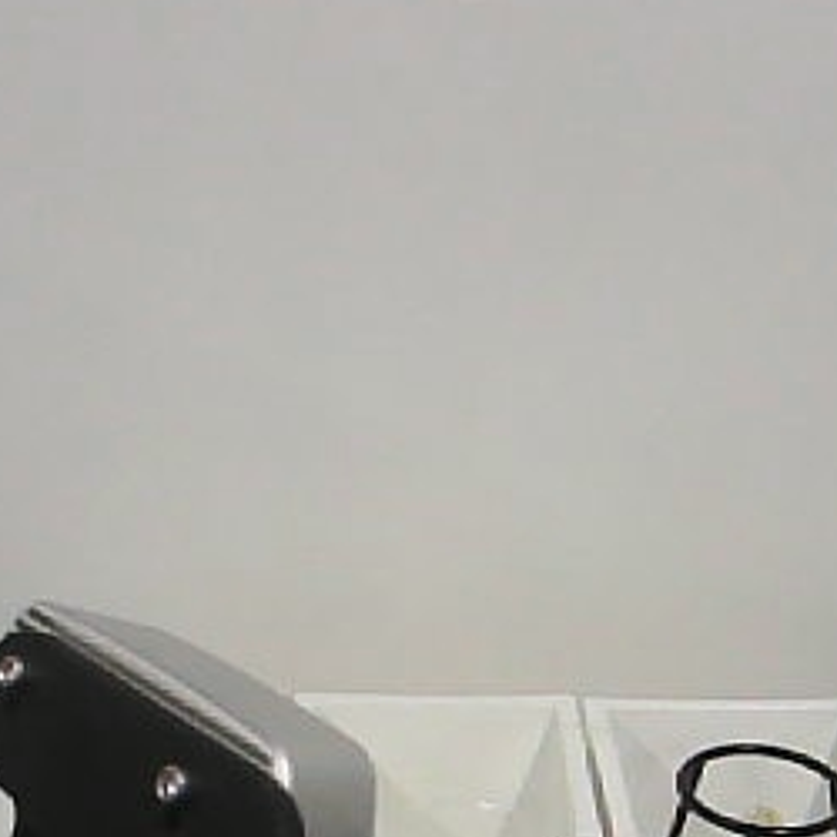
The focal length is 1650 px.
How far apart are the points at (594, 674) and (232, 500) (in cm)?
23.2
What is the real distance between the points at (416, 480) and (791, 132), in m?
0.27
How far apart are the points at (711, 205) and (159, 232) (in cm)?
28.6
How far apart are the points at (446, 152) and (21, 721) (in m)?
0.65
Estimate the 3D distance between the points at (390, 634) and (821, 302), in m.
0.30
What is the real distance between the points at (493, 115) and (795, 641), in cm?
33.9
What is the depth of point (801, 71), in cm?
82.6
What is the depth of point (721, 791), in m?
0.90
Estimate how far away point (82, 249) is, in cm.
85.9
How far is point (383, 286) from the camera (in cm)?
87.0
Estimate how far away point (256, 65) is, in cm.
82.6
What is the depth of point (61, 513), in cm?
91.8
